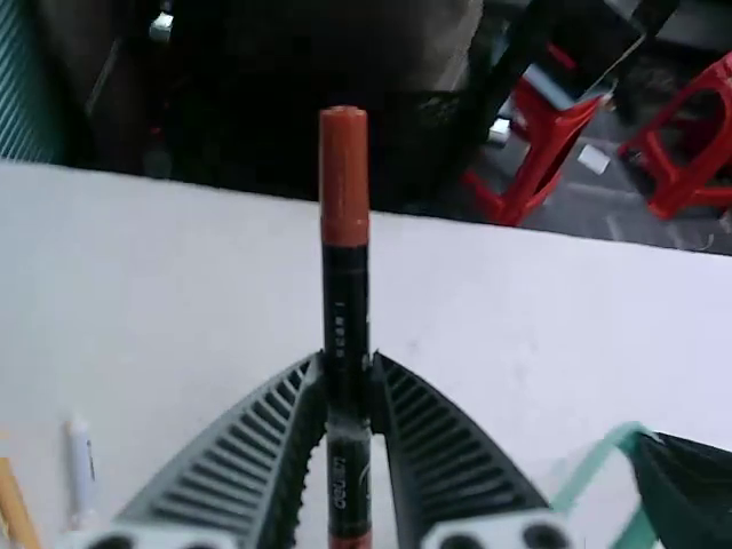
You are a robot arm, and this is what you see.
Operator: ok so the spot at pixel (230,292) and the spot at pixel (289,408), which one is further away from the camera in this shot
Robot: The spot at pixel (230,292).
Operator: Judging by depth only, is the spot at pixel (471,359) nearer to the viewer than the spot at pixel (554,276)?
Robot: Yes.
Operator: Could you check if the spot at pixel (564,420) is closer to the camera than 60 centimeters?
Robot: Yes.
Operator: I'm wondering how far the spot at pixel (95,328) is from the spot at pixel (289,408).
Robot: 35.0 centimeters.
